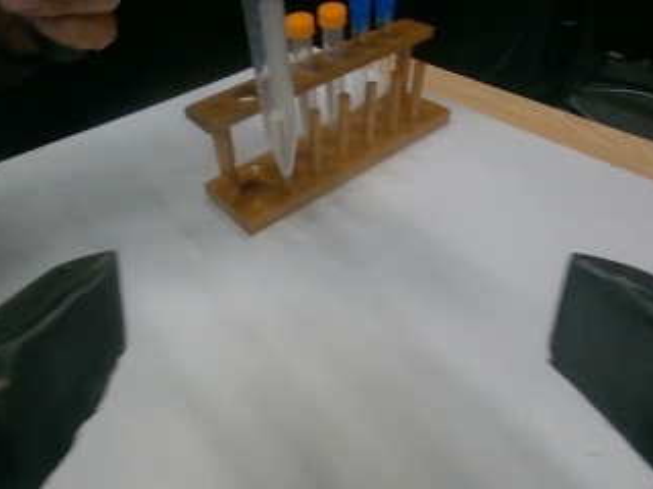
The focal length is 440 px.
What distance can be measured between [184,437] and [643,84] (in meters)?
2.144

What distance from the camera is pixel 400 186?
379 millimetres

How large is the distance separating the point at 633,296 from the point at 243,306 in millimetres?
242

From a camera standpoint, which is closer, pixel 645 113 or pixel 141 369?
pixel 141 369

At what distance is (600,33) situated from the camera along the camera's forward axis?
5.048 ft

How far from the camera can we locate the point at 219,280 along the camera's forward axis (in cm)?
30.5

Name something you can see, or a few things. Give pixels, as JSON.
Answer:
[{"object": "wooden rack", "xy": [325, 133]}]

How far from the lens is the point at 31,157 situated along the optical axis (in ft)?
1.378

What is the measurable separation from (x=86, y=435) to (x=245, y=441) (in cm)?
8.7

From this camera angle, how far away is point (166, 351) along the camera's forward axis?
0.867 ft

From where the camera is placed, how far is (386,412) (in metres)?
0.239

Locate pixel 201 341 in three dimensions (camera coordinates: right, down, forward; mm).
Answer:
(-78, 60, 270)

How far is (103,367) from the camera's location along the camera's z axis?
7.7cm

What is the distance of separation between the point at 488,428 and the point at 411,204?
18.1cm

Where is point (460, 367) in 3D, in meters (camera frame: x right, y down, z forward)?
(0.075, 0.070, 0.258)

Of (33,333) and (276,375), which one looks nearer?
(33,333)

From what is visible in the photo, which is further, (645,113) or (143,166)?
(645,113)

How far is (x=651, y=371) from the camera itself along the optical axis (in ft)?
0.227
